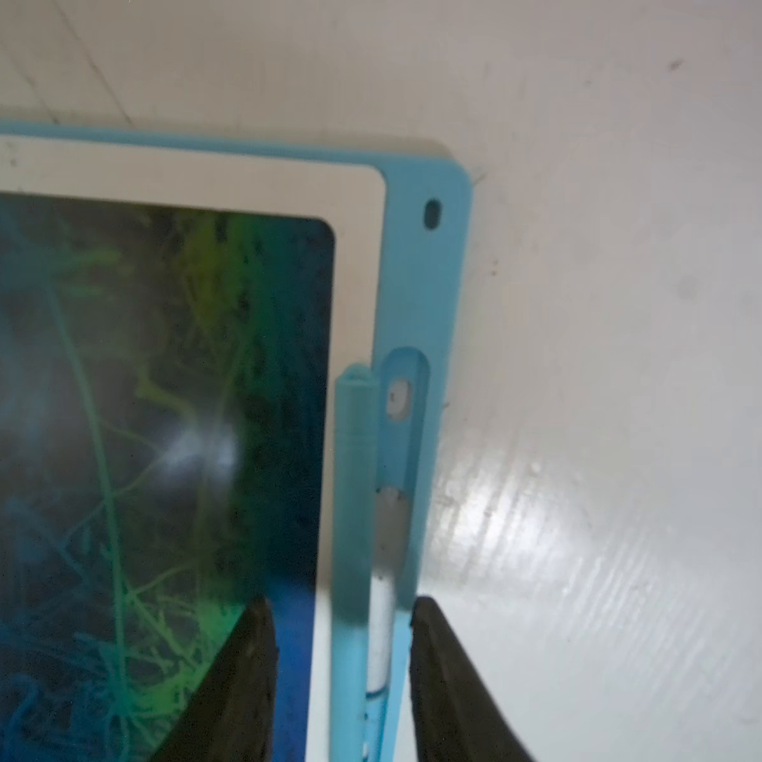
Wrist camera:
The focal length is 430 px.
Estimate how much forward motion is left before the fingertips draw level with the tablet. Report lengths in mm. Approximately 17 mm.
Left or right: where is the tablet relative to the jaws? Left, that's it.
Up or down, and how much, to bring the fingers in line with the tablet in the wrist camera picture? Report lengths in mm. Should be 58 mm up.
